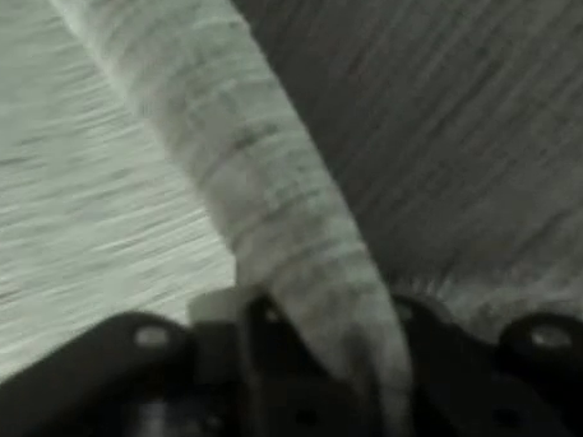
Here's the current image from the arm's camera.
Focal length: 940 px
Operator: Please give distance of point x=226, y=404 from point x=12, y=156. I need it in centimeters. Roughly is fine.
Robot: 16 centimeters
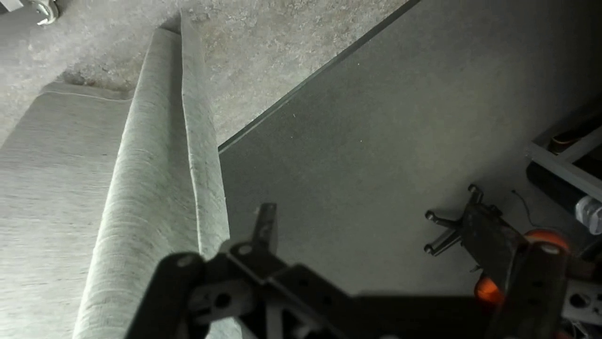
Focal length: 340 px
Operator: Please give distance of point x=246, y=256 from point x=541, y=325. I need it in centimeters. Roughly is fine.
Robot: 8 centimeters
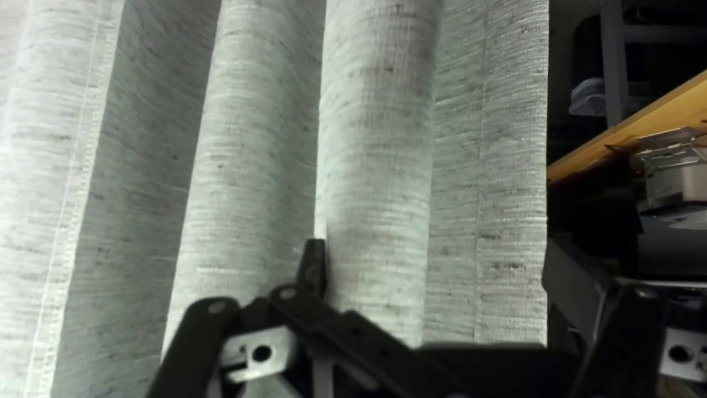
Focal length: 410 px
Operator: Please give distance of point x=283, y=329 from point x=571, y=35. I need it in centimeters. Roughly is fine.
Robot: 259 centimeters
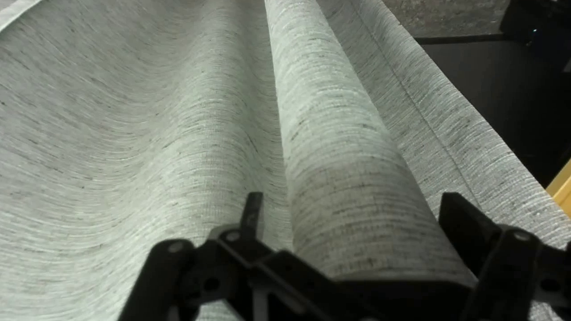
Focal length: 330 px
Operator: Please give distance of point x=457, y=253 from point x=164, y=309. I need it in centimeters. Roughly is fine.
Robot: 12 centimeters
